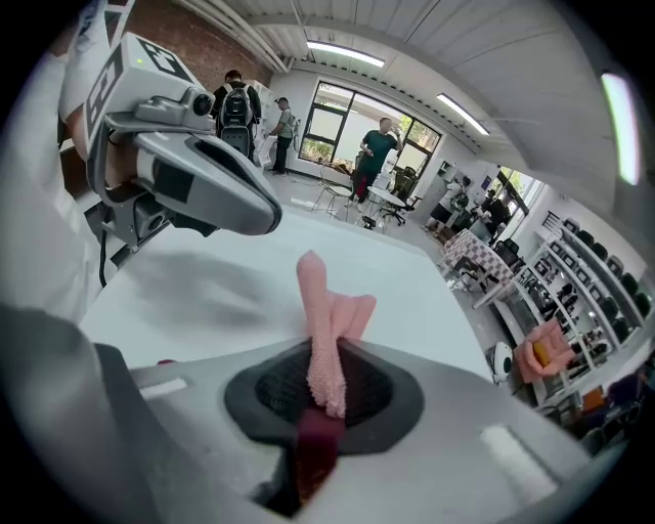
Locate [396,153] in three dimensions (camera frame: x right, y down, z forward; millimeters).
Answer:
(1830, -2904, 3459)

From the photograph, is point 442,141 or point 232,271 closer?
point 232,271

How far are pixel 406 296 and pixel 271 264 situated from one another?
24.2 cm

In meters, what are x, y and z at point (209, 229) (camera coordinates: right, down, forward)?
(-0.118, -0.031, 0.129)

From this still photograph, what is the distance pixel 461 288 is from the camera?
7.080ft

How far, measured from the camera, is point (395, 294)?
0.854ft

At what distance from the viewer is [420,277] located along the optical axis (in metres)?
0.321

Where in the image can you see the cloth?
[325,313]

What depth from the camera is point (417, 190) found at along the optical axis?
405.2cm

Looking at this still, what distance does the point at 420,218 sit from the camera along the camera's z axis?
417.6 centimetres

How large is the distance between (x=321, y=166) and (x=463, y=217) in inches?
175.89

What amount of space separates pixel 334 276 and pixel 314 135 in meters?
4.814

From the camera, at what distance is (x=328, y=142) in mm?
3663

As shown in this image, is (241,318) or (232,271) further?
(232,271)

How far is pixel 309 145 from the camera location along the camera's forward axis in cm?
374.4

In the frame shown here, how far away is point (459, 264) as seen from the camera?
1890mm

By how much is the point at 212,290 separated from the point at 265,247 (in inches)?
4.32

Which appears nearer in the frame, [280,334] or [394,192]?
[280,334]
